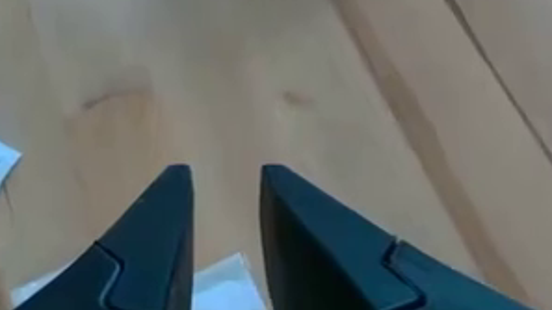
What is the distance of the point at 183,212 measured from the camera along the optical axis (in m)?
0.09

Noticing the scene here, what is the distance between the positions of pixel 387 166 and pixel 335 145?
0.02m

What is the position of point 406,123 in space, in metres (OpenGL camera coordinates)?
(0.051, 0.013, -0.257)

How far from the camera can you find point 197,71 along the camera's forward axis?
26.7 cm

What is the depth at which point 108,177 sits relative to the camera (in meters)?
0.26

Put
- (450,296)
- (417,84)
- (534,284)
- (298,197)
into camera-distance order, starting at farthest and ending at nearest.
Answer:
(417,84), (534,284), (298,197), (450,296)

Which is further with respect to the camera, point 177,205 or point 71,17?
point 71,17

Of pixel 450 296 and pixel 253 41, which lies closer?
pixel 450 296

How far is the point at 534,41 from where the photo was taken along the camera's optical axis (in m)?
0.26

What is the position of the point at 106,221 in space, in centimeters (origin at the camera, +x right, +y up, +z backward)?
(-7.1, -2.8, -25.1)

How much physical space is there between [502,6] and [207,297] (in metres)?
0.17

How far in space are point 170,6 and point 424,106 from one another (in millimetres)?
121

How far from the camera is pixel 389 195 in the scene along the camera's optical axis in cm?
25.0

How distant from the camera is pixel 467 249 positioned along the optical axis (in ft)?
0.80

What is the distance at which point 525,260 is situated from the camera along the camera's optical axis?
0.794 ft

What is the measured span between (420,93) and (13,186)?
179mm

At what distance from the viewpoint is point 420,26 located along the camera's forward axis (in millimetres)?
267

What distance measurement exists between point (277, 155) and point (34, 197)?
4.21 inches

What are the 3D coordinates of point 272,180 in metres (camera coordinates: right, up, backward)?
(-0.001, -0.004, -0.102)

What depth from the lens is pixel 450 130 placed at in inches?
10.06

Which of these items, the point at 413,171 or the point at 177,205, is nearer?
the point at 177,205

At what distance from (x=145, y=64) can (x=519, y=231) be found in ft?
0.54

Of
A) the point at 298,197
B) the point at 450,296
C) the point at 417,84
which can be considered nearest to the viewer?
the point at 450,296
